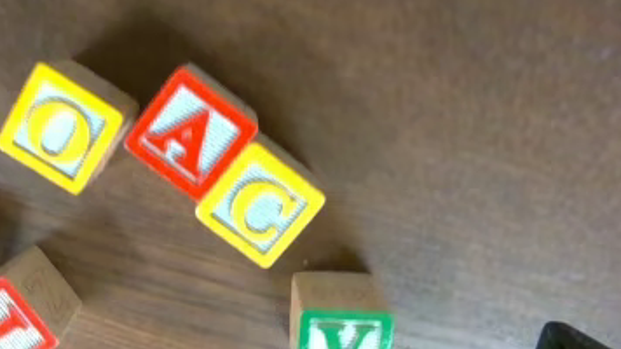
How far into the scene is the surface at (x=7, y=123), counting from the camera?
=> 16.0 centimetres
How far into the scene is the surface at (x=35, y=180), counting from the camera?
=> 19.5 centimetres
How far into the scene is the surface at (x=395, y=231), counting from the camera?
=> 21.4 centimetres
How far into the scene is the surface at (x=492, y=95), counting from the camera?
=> 20.6 centimetres
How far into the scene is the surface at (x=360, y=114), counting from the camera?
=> 20.2 centimetres
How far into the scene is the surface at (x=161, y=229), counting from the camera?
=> 20.4 centimetres
